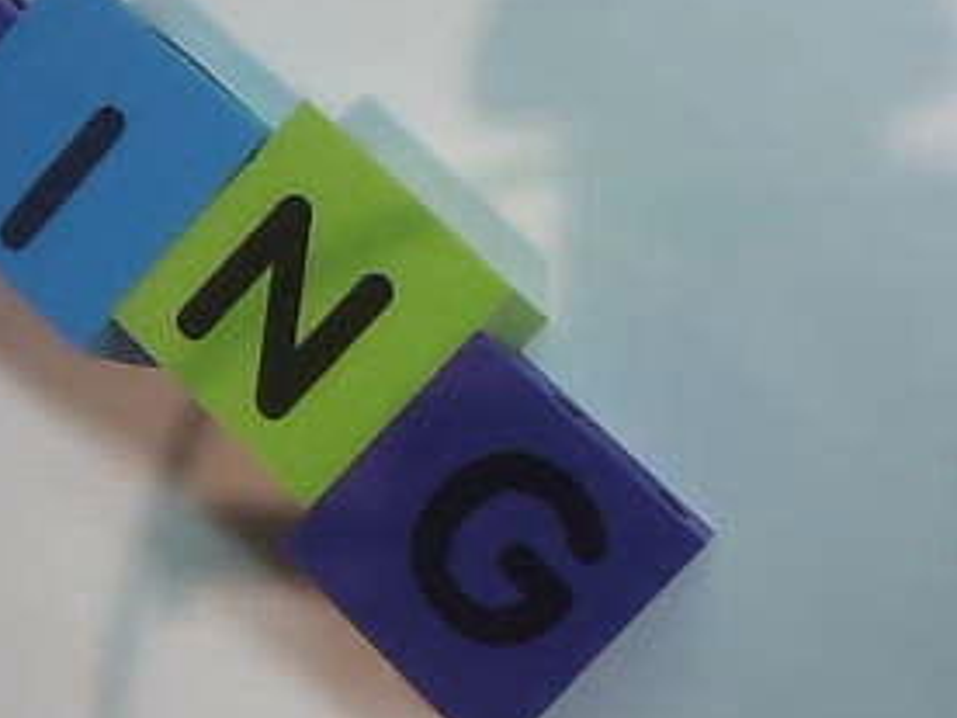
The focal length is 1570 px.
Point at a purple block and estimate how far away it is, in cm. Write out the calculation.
Location: (494, 542)
Edge pixels: (382, 436), (603, 647)
Size in pixels = √((603 − 382)² + (647 − 436)²) = 306 px
Real size ≈ 4.9 cm
Depth = focal length × real size ÷ size in pixels = 1570 × 4.9 ÷ 306 = 25.1 cm
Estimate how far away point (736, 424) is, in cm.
29.6
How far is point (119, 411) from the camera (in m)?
0.324
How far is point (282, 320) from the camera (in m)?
0.265
